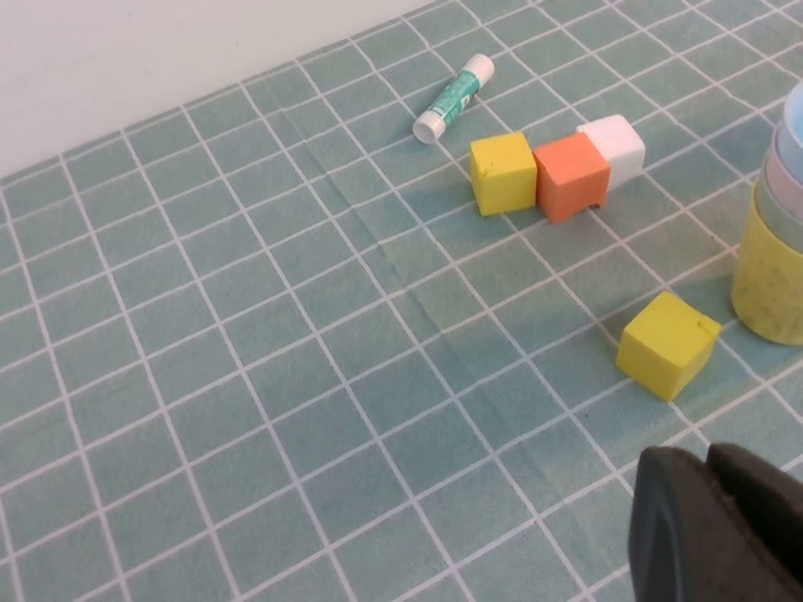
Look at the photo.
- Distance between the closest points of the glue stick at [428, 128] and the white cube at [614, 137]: 0.087 m
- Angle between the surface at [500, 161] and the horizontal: 1°
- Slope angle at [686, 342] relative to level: 0°
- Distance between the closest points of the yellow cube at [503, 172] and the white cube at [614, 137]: 0.035 m
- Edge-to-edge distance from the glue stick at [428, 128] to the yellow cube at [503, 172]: 0.046 m
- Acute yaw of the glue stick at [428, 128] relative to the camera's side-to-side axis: 56°
